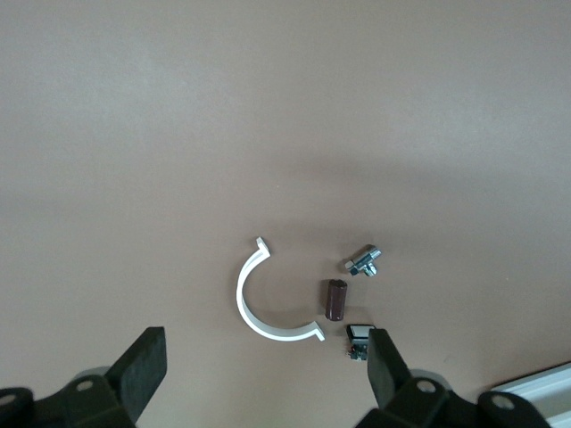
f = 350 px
Nearer to camera: point (254, 155), or point (458, 354)?
Options: point (458, 354) | point (254, 155)
point (254, 155)
distance from camera to point (326, 95)?
Options: 0.488 metres | 0.289 metres
0.488 metres
From this vantage point, how far off is point (534, 75)?
Options: 0.848 metres | 0.506 metres
0.506 metres
How far from point (534, 75) is point (266, 148)?
Options: 0.800 metres | 0.411 metres | 0.211 metres | 1.555 metres
0.411 metres
